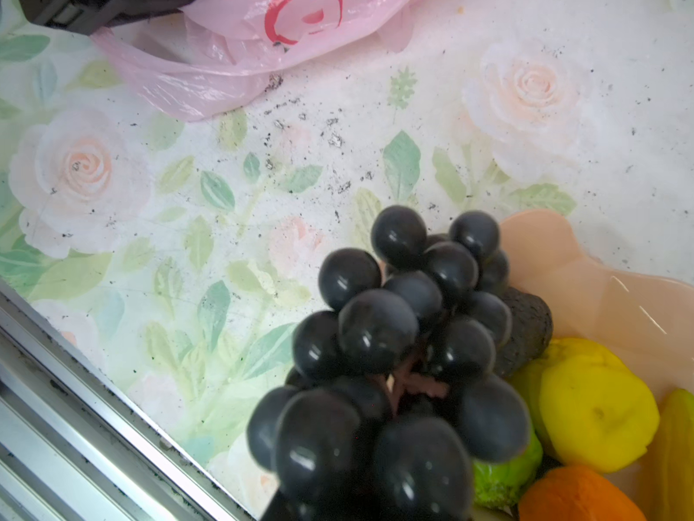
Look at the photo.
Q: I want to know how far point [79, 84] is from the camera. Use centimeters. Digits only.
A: 25.8
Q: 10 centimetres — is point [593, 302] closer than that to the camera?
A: no
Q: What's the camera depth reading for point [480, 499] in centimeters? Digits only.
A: 13.4
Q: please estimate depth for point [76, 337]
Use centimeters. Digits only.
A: 23.0
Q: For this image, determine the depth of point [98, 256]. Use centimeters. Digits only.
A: 23.7
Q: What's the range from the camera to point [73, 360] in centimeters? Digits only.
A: 23.0
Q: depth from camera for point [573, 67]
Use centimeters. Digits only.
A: 24.3
